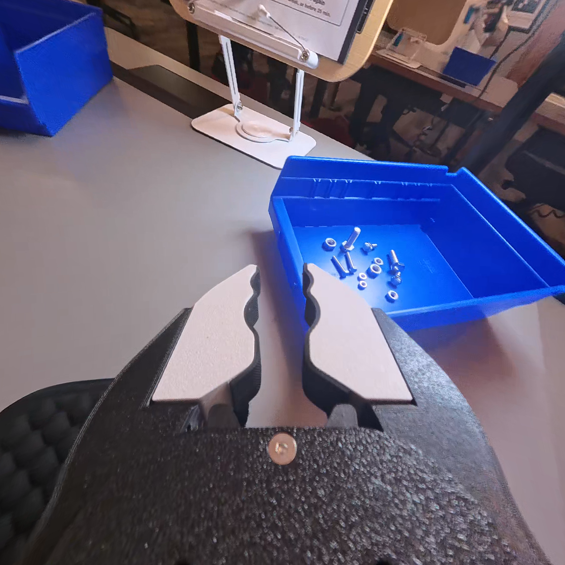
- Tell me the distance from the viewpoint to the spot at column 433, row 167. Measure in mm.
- Around 340 millimetres
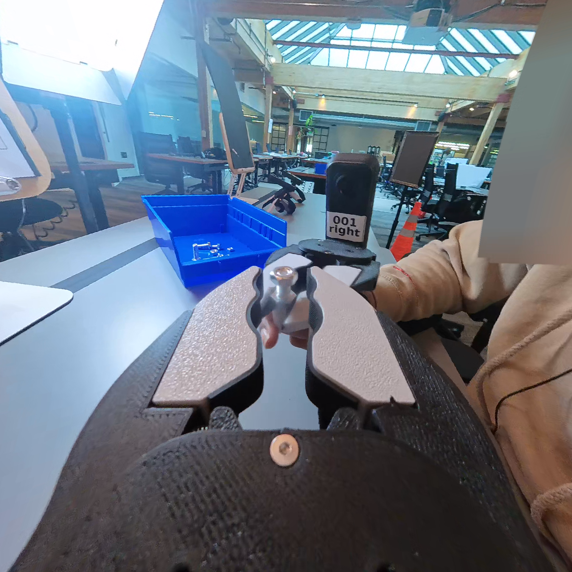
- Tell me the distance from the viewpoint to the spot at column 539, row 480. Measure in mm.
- Around 186 millimetres
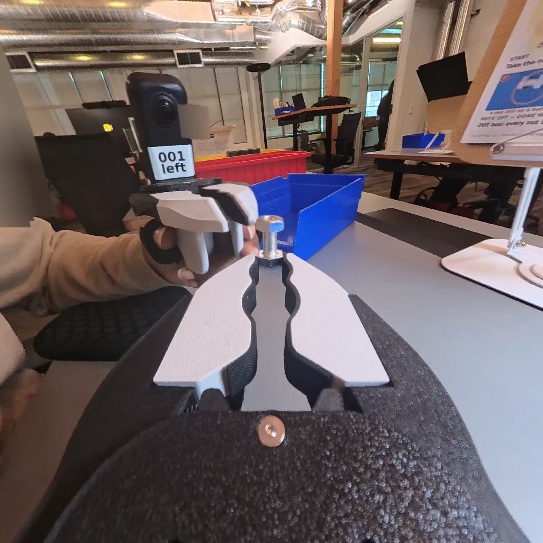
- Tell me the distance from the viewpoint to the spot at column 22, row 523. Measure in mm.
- Around 148 millimetres
